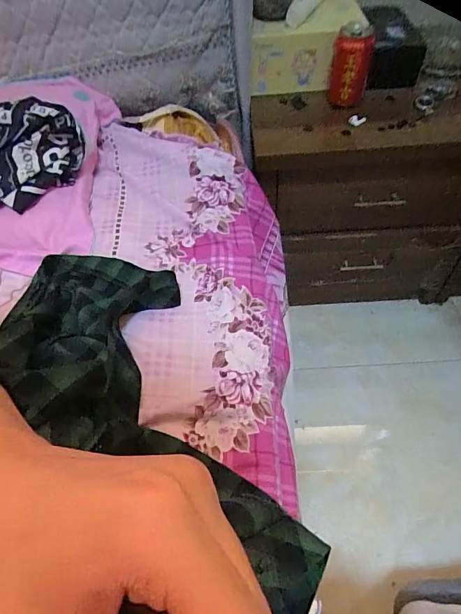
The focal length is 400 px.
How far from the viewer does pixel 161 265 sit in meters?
0.554

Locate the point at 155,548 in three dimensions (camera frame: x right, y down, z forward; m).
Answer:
(-0.020, 0.064, 0.106)

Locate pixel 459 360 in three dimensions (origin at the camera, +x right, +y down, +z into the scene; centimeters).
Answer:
(52.3, 12.2, 91.2)

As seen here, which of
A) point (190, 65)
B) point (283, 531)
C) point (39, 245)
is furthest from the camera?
point (190, 65)

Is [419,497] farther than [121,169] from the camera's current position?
Yes

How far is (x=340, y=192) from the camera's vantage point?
2.435ft

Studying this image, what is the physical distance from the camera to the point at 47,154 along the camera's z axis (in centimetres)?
57.4

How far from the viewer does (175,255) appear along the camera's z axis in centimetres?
56.3

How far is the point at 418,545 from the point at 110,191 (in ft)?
2.742

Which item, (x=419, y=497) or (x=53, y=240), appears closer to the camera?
(x=53, y=240)

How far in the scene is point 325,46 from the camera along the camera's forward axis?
0.697 meters

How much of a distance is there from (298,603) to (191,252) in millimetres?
418

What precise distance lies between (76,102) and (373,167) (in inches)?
20.82

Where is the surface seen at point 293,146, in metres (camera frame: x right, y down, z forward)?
(0.108, -0.275, 0.681)

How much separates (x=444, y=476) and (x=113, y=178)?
2.767ft

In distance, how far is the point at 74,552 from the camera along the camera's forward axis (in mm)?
109

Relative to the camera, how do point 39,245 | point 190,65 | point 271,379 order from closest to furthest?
1. point 271,379
2. point 39,245
3. point 190,65

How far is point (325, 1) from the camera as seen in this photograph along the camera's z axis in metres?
0.749

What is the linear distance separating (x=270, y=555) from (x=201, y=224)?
0.443m

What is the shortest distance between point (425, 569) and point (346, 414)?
307 mm

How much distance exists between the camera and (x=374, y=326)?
0.991 meters

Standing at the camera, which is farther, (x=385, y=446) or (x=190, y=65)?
(x=385, y=446)

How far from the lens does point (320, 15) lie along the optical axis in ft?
2.377
